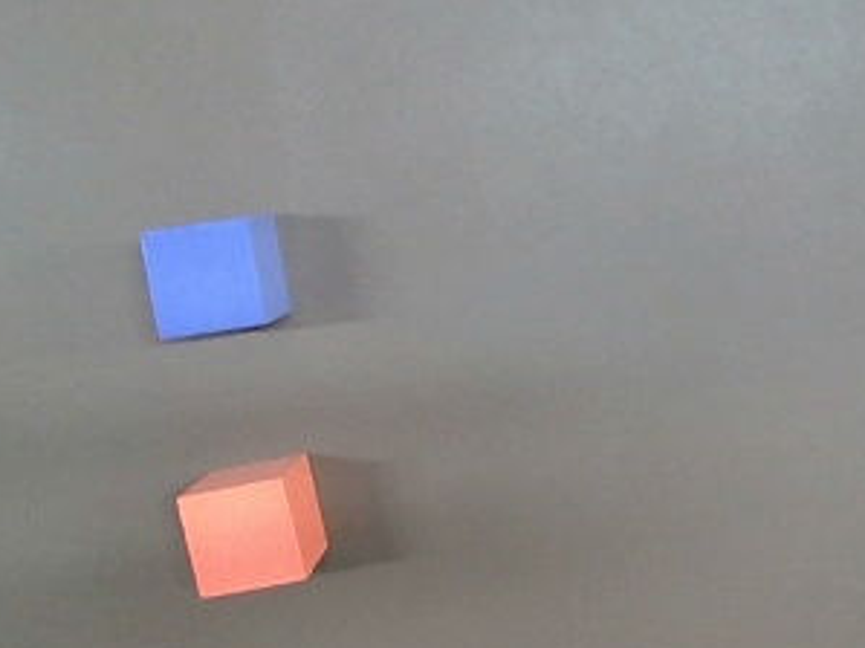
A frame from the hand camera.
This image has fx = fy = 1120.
Swinging the camera right or left would put the orange block at (250, 519) closer to the centre of view. Which is it?
left

Which vertical edge of the picture, right or left, is furthest from the blue block at (212, 273)?
right

If this image were displayed normally, would the orange block at (250, 519) show up on the left or right half?
left

